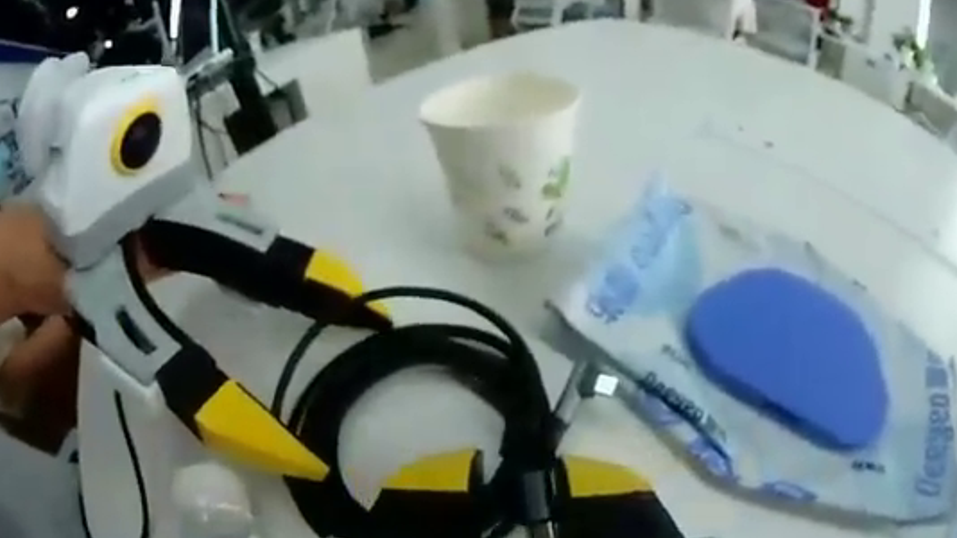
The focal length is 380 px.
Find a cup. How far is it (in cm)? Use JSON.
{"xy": [506, 162], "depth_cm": 14.4}
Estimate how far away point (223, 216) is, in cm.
14.0
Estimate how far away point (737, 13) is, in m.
1.47
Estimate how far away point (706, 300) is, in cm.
15.0
